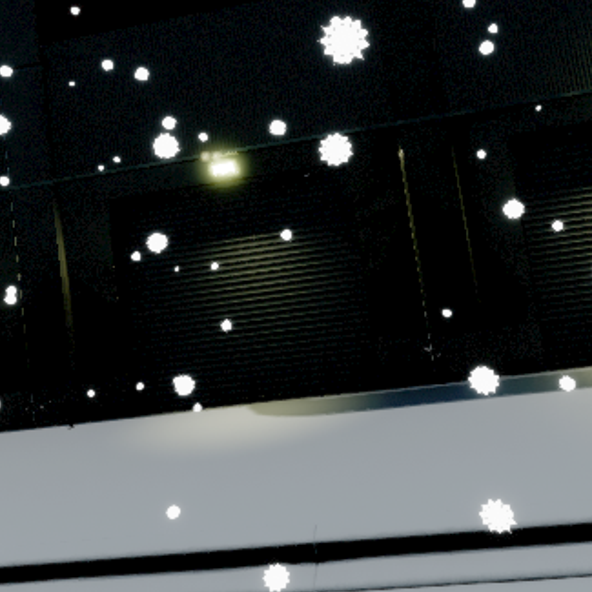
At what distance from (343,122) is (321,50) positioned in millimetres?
1537

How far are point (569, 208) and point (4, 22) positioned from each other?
39.7 feet

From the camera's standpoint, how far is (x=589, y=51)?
10433 mm

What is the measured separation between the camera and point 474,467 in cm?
740

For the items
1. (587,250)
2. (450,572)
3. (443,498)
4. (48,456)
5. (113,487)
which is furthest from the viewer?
(587,250)

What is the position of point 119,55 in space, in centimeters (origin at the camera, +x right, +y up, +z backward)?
(-370, 507, -1138)

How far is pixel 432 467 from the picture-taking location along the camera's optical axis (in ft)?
24.8

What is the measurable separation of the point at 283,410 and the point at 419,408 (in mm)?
2448

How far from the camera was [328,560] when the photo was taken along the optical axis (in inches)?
244

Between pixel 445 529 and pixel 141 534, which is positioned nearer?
pixel 445 529

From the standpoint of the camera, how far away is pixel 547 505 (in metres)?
6.18

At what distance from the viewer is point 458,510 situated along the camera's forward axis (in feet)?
20.7

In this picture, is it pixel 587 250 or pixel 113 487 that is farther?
pixel 587 250

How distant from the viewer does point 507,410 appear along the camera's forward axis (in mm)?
9235

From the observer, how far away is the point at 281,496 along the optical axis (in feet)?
24.0

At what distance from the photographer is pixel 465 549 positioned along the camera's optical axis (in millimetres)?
6042

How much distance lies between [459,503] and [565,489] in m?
1.10

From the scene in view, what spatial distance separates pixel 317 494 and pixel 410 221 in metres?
5.58

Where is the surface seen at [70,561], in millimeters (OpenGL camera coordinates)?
(-2345, -2653, -6506)

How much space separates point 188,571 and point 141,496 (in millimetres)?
1811

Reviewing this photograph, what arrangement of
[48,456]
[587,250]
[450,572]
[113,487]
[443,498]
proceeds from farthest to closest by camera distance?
1. [587,250]
2. [48,456]
3. [113,487]
4. [443,498]
5. [450,572]

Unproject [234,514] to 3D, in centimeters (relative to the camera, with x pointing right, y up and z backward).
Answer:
(-71, -235, -703)
